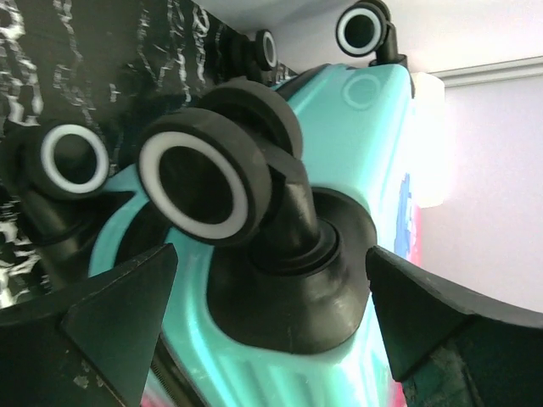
Moving your eyes downward from the top of the picture, which do you hit first: the black wheel housing near <297, 281> or the white-rimmed wheel near <208, 182>?

The white-rimmed wheel

Which side of the white-rimmed wheel near <208, 182>, left or right from the camera's view, can a gripper come in from sideways with no risk of bumping the black wheel housing near <297, 281>?

Left

If the gripper were directly over the white-rimmed wheel near <208, 182> but should be over the black wheel housing near <297, 281>, which way should it shift to correct the error, left or right?

Right

